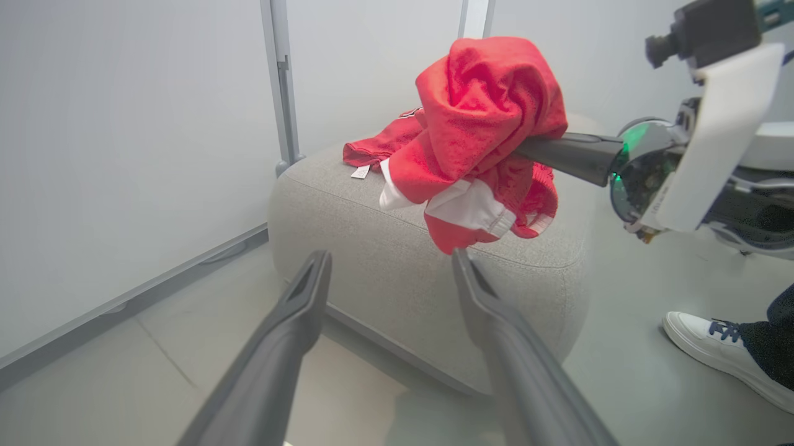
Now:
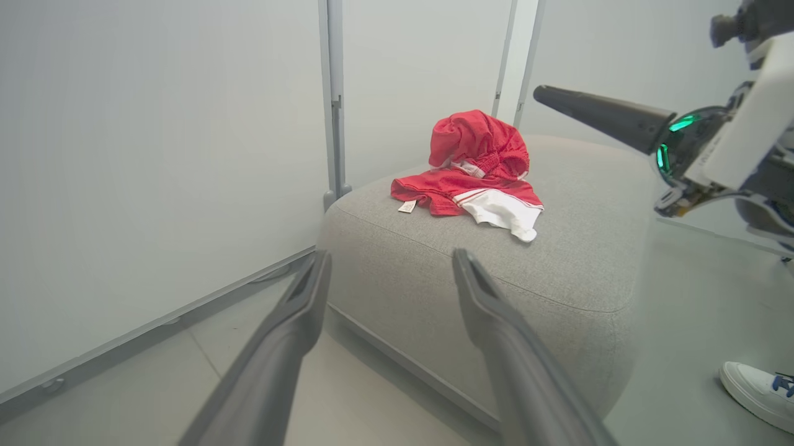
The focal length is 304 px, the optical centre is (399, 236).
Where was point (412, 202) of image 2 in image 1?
[365, 167]
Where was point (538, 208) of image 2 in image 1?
hidden
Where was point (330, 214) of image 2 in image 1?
[280, 183]
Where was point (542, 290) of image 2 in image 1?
[496, 249]
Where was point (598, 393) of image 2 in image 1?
[550, 345]
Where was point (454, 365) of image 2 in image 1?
[415, 330]
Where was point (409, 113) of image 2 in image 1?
[364, 76]
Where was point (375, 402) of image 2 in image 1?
[340, 373]
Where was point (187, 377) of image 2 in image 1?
[137, 366]
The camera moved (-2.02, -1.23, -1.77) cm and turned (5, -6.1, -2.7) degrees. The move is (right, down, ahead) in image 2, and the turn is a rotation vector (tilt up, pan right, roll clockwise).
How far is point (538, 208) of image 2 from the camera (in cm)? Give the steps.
Same point in image 1: hidden, so can't triangulate
Depth by eye ≈ 50.3 cm
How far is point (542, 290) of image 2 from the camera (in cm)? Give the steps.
Same point in image 1: (496, 249)
Lens distortion: small
With the camera's turn undone = (496, 249) rotated by (-5, 6.1, 2.7) degrees = (533, 282)
Disparity in x = 533 - 542 = -9 px, too small to triangulate
Depth by eye ≈ 38.1 cm
